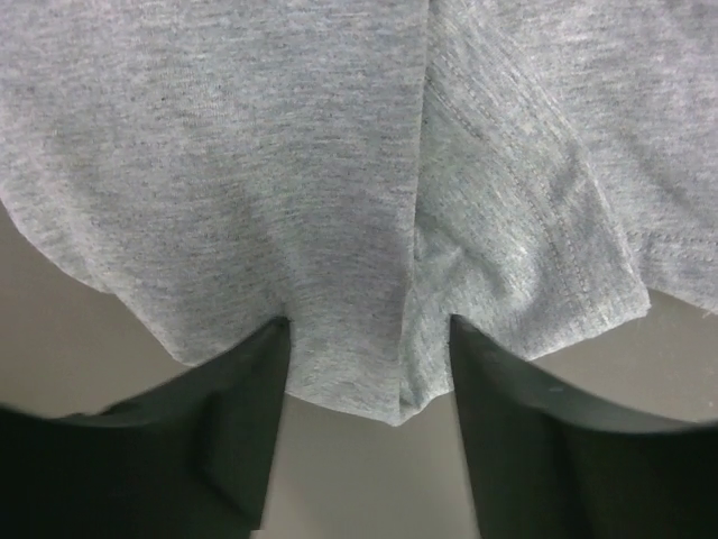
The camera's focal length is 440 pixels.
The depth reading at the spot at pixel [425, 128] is 12.4 cm.
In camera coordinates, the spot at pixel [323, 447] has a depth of 21.1 cm.
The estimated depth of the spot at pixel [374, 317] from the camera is 14.6 cm.
